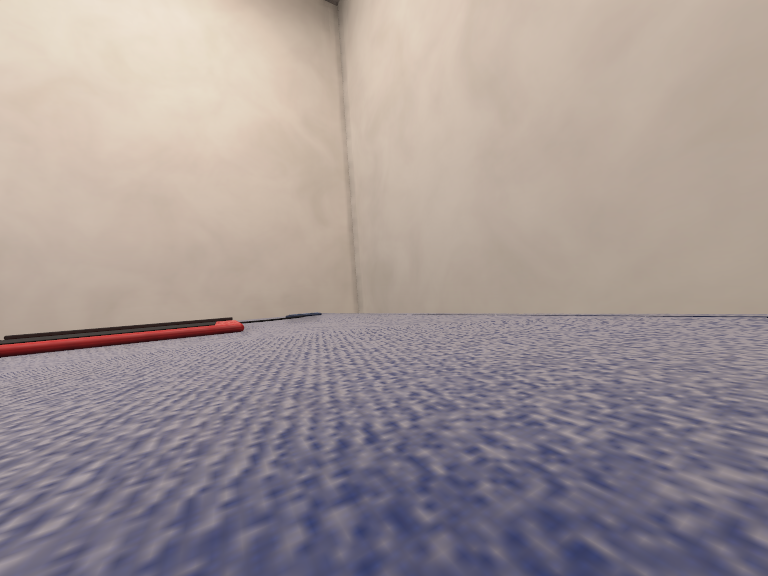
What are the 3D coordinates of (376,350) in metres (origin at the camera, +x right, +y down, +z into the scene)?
(-0.007, 0.056, 0.254)

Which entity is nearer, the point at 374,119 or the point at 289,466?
the point at 289,466

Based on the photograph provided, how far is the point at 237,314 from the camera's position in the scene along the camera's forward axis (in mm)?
1600

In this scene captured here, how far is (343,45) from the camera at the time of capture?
200.4cm

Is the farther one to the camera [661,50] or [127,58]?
[127,58]

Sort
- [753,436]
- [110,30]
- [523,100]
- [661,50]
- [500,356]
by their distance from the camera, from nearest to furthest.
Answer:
[753,436] < [500,356] < [661,50] < [523,100] < [110,30]

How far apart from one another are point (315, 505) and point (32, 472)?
0.309 feet

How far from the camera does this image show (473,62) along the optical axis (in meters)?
1.019

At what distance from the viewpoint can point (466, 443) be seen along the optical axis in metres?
0.084

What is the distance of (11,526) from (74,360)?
0.402 metres

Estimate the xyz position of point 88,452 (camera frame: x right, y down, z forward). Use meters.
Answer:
(-0.100, 0.056, 0.096)

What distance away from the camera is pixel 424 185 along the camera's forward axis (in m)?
1.288

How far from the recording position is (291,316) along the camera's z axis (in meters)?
1.032

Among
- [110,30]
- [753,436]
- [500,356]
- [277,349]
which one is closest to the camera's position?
[753,436]

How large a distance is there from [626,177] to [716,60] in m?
0.219

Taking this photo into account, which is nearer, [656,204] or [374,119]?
[656,204]

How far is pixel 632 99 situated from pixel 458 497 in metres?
0.920

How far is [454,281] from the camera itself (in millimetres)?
1148

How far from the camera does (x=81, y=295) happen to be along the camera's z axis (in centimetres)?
129.5

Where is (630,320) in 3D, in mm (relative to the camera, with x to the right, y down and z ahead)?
(285, 38, 328)

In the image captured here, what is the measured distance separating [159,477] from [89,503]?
0.013 m

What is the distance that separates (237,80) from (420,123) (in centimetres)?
121.9

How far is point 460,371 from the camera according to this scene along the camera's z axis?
0.535 ft
